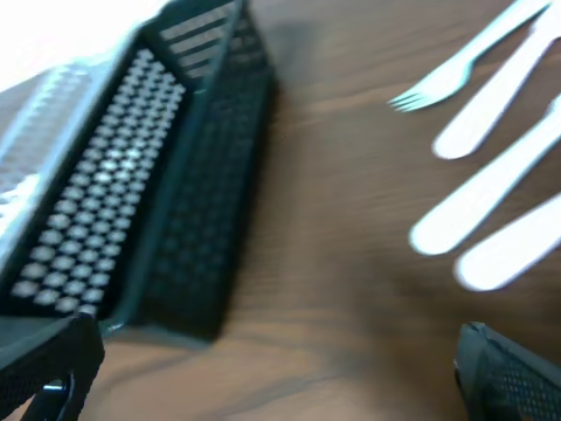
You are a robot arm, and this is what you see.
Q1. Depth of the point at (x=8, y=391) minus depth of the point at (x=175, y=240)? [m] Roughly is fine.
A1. -0.13

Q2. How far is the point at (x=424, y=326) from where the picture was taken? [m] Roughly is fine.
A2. 0.19

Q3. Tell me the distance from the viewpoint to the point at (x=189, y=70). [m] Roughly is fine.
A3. 0.38

